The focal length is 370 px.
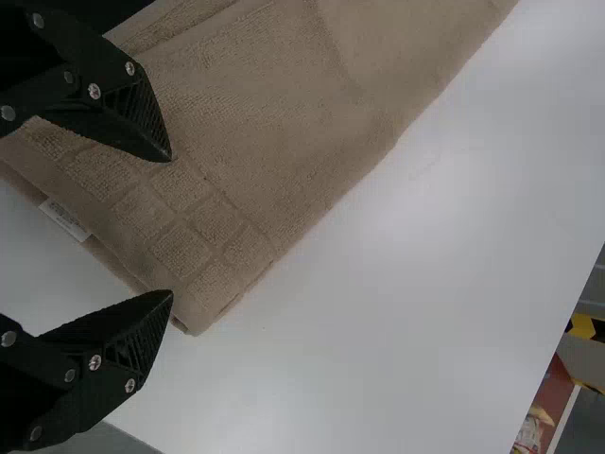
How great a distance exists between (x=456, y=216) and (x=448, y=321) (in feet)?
0.36

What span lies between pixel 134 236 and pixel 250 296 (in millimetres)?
91

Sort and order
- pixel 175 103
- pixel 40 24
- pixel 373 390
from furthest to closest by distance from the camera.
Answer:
1. pixel 373 390
2. pixel 175 103
3. pixel 40 24

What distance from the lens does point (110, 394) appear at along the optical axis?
0.382 feet

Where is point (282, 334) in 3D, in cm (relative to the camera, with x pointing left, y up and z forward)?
(1.8, -8.2, 27.7)

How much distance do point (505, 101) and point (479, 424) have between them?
0.37m

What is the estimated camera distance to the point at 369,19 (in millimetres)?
287

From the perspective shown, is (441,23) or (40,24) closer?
(40,24)

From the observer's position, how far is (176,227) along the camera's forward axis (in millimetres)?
215

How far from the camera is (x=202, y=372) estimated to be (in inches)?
9.68

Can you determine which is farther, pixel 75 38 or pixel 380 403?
pixel 380 403

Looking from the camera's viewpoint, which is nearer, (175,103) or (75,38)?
(75,38)

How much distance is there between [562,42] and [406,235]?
373 millimetres

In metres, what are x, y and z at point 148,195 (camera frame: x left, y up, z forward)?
(0.088, 0.016, 0.207)

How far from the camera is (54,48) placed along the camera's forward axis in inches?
4.19

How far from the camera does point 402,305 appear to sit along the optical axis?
34.4 centimetres

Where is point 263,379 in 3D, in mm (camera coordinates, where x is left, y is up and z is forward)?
(32, -113, 270)

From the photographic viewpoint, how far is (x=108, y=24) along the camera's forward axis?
202 millimetres

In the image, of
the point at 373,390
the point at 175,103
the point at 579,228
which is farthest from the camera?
the point at 579,228

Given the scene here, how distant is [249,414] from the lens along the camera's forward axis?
26.5cm

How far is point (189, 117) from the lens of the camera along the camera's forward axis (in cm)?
21.8

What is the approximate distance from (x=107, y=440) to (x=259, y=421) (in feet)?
0.33

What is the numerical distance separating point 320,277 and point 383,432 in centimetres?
16.9
